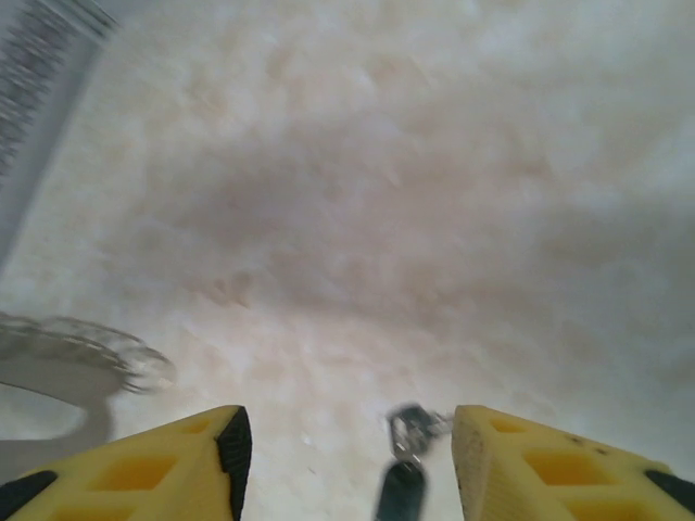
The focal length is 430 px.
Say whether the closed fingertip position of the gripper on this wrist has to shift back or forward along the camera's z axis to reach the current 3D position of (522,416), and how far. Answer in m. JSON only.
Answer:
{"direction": "forward", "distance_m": 0.092}

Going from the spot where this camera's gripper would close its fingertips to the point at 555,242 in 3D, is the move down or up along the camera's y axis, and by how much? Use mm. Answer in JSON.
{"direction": "up", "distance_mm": 46}

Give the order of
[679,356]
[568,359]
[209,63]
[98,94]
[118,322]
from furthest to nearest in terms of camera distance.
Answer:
[98,94] > [209,63] > [118,322] > [568,359] > [679,356]

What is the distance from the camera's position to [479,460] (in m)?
0.08

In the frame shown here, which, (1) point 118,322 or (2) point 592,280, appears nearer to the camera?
(2) point 592,280

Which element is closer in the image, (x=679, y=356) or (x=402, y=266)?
(x=679, y=356)

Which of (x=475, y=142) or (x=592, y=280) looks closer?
(x=592, y=280)

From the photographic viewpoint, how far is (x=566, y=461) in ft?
0.23

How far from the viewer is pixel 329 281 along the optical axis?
0.889 feet

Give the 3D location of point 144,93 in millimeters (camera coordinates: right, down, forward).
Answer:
(-261, -221, 545)

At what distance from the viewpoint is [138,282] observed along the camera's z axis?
39.7cm

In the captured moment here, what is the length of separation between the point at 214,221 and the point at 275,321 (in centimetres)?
12.6

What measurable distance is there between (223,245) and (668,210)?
0.948 feet

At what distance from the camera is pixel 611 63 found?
21.7 centimetres

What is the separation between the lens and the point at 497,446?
71 millimetres

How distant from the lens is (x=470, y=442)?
8.1 centimetres

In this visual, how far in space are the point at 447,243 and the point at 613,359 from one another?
0.314 feet

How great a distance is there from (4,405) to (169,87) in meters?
0.39

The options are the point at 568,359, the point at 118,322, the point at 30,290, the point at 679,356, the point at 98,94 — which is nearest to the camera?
the point at 679,356

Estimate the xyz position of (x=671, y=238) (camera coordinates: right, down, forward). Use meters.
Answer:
(0.136, -0.011, 0.177)

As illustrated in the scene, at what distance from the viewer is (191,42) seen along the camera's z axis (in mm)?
517

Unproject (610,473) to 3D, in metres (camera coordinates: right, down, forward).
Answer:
(0.039, 0.031, 0.063)

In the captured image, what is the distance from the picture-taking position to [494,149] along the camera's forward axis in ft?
0.78

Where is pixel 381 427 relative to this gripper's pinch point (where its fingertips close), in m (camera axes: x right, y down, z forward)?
(0.017, 0.048, 0.126)

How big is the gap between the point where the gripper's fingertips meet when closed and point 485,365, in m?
0.13

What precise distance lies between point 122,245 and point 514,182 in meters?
0.39

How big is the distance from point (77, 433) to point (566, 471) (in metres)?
0.41
